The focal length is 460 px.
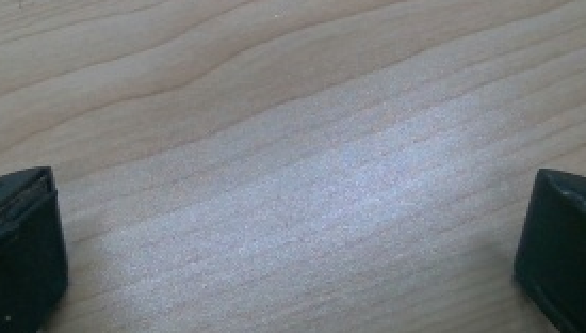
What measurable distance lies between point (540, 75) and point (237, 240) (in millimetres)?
92

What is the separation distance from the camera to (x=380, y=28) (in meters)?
0.130

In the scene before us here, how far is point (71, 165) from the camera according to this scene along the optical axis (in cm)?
10.6

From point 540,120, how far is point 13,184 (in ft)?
0.397

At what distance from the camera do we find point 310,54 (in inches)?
4.90

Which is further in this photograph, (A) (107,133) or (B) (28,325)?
(A) (107,133)

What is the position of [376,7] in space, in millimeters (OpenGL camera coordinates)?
(23, 44, -132)

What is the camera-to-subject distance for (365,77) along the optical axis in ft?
0.404

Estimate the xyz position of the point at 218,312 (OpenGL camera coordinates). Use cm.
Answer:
(-1.6, -3.1, -9.6)

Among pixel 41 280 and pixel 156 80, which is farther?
pixel 156 80

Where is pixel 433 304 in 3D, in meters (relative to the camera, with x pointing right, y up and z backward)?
(0.031, -0.030, -0.102)

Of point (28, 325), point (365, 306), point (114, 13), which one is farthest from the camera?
point (114, 13)

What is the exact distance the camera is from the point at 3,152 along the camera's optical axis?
105 millimetres

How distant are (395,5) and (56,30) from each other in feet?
0.302

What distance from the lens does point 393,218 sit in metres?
0.109

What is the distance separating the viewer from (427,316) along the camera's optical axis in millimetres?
101

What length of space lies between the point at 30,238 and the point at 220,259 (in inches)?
1.58

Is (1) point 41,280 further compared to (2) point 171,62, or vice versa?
(2) point 171,62

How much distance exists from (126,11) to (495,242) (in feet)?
0.361

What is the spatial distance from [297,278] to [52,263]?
0.050 m

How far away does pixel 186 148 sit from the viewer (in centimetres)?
11.0

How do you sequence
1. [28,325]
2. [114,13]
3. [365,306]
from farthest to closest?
1. [114,13]
2. [365,306]
3. [28,325]

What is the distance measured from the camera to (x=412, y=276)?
10.4cm
